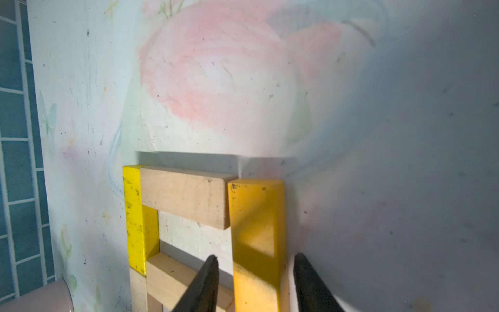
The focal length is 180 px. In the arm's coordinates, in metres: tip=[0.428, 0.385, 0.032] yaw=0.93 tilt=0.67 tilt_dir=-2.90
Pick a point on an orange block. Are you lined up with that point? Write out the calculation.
Orange block: pixel (256, 216)
Going straight down, the gripper lands at: (252, 261)
Offset right in the image ≈ 0.005 m
Offset up in the image ≈ 0.025 m
Image right, in the arm's axes = (cos(yaw), sin(yaw)) = (cos(0.93), sin(0.93)) = (0.598, 0.802)
Image up, in the arm's axes = (-sin(yaw), cos(yaw)) = (-0.802, 0.598)
Move = offset right × image right + offset up × image up = 0.005 × (0.598, 0.802) + 0.025 × (-0.802, 0.598) = (-0.017, 0.019) m
Goal = tip + move = (0.428, 0.385) + (-0.017, 0.019) = (0.411, 0.404) m
Distance to move = √((-0.017)² + 0.019²) = 0.025 m
Lined up (within 0.02 m)? 0.025 ≥ 0.02, so no
